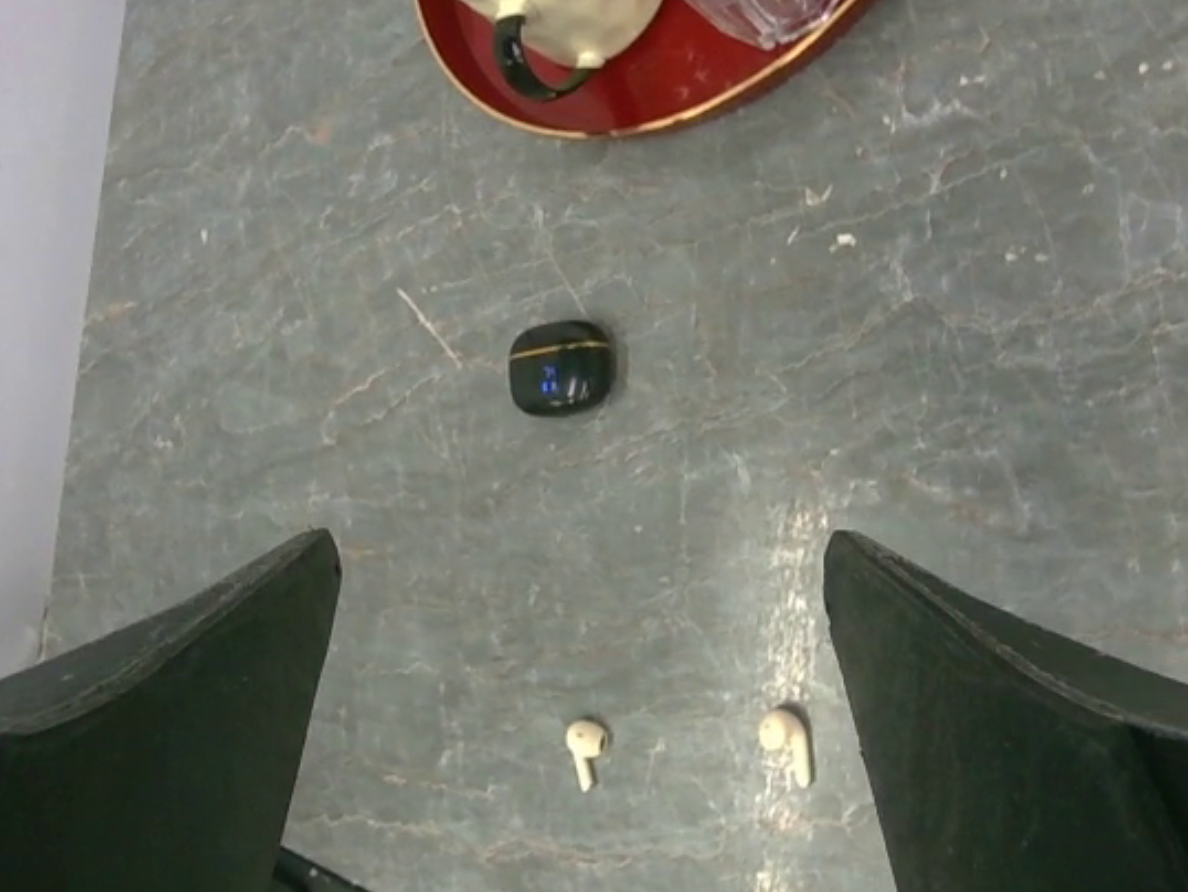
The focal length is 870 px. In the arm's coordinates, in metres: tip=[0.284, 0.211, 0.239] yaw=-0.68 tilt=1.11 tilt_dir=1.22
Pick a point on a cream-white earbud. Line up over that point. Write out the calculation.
Cream-white earbud: pixel (782, 729)
Where the gripper would land: (896, 552)
Error right in the image ≈ -0.045 m
Error up in the image ≈ -0.070 m
Image right, in the arm's axes = (cos(yaw), sin(yaw)) = (cos(-0.68), sin(-0.68)) = (0.778, -0.629)
Image up, in the arm's axes = (-sin(yaw), cos(yaw)) = (0.629, 0.778)
Move = error right * image right + error up * image up = -0.045 * (0.778, -0.629) + (-0.070) * (0.629, 0.778) = (-0.079, -0.026) m
Goal = tip + move = (0.284, 0.211) + (-0.079, -0.026) = (0.205, 0.185) m
Length of the move = sqrt((-0.079)^2 + (-0.026)^2) = 0.083 m
Already lined up (within 0.02 m)? 0.083 >= 0.02, so no
